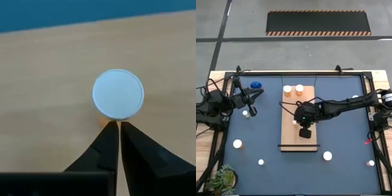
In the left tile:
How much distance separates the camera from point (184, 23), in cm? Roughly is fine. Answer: Close to 17 centimeters.
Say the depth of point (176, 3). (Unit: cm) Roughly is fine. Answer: Estimated at 22 centimeters.
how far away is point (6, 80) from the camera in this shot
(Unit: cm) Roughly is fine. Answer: Somewhere near 17 centimeters.
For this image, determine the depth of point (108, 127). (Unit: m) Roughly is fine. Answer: Roughly 0.09 meters.
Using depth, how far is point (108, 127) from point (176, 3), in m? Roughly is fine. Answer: My estimate is 0.20 meters.
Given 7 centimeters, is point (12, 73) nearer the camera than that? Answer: nope
